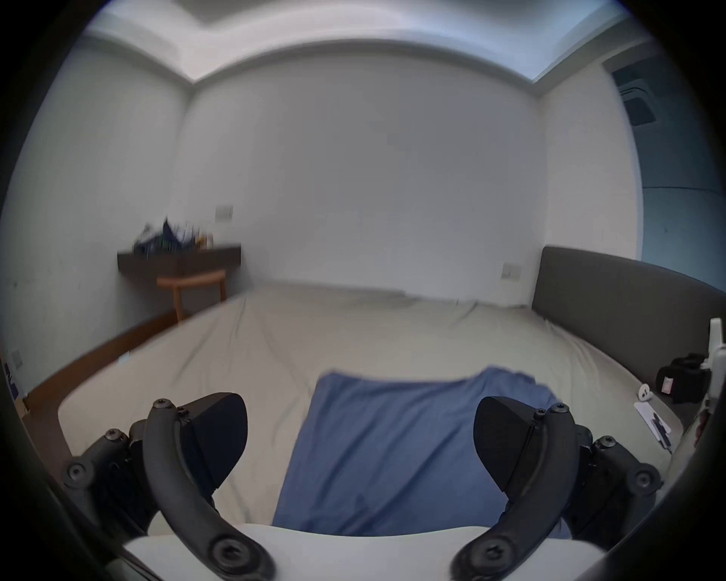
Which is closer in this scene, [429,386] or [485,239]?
[429,386]

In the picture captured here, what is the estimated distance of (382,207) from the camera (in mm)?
1308

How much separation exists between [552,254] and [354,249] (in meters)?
1.416

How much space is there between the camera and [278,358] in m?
0.605

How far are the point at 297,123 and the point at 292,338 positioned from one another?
144.9 centimetres

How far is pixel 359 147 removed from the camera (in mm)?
1216

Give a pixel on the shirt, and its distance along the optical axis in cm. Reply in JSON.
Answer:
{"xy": [392, 451], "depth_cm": 32.9}

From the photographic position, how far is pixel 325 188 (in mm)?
1295

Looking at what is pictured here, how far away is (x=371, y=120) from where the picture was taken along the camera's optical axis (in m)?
1.160

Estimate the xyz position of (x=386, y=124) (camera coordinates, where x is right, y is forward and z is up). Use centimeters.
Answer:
(15.4, 116.1, 112.7)

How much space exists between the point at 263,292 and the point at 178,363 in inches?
31.56

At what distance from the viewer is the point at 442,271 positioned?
4.539 feet

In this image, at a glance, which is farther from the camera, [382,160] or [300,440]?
[382,160]

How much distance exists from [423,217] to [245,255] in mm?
1290

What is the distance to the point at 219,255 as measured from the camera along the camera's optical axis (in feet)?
3.989

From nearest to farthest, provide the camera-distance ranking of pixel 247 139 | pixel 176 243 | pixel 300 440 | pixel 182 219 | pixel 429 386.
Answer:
pixel 300 440
pixel 429 386
pixel 176 243
pixel 247 139
pixel 182 219

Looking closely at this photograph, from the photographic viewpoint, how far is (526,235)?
126.9cm

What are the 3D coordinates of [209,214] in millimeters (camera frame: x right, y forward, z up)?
(-1233, 1369, 621)
